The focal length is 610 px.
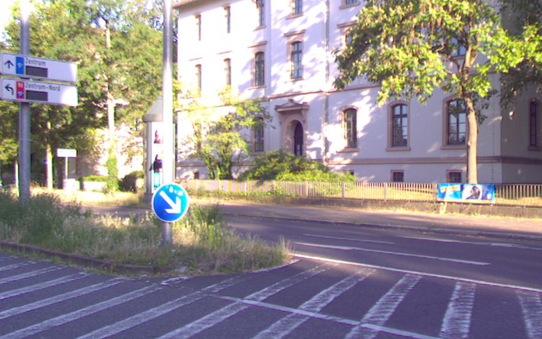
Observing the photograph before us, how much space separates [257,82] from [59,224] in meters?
29.0

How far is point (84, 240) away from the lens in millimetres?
11033

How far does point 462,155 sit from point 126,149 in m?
39.0

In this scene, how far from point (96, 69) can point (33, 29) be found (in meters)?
10.9

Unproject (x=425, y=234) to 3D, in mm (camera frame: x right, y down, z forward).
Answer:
(4556, 1853, 17515)

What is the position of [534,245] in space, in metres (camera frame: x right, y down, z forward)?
(6.27, 1.76, 13.85)

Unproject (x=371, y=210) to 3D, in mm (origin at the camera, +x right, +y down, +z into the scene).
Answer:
(4176, 1665, 24884)

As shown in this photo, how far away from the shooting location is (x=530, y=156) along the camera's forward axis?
2855 cm

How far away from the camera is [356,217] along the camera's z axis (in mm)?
22330

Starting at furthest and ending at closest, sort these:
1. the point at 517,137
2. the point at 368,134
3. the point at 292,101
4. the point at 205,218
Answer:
the point at 292,101, the point at 368,134, the point at 517,137, the point at 205,218

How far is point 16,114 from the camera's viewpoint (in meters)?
41.7

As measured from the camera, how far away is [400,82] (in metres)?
20.1

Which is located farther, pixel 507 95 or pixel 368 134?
pixel 368 134

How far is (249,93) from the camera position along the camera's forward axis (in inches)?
1590

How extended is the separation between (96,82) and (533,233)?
2481cm

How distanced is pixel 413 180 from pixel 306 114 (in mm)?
8254

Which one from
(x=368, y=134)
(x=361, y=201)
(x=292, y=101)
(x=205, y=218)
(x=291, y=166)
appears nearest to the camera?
(x=205, y=218)

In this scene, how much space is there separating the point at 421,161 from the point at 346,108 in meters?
5.97

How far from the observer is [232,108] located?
3519 cm

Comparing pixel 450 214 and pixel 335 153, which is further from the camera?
pixel 335 153

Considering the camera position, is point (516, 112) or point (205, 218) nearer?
point (205, 218)

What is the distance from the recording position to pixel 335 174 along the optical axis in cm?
3436

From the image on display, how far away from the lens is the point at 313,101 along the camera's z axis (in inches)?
1383
